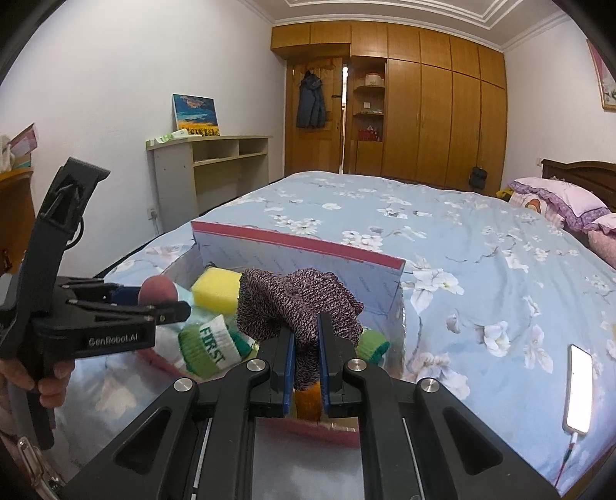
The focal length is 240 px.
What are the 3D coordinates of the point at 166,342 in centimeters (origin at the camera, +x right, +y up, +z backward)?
(-14.9, -8.8, -20.5)

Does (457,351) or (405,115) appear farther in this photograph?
(405,115)

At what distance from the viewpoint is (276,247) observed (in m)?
0.272

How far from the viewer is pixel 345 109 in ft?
9.116

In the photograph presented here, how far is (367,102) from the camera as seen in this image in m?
2.653

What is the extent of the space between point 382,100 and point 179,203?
2.786 m

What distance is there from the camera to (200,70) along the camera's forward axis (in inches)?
53.14

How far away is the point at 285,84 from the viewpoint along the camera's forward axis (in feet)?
9.242

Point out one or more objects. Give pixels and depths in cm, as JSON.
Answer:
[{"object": "knitted sock", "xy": [298, 298], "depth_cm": 12.8}]

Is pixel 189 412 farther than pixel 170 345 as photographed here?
No

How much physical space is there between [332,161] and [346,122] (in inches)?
24.36

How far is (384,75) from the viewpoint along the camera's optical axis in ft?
7.716

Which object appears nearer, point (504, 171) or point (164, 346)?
point (164, 346)

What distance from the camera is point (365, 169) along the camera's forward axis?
285.5cm

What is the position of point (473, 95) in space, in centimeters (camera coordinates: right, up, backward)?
(195.9, 193.8, -178.5)

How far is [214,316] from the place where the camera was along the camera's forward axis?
234 millimetres

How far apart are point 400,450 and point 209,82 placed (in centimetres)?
232.9

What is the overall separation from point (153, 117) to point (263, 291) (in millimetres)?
1721
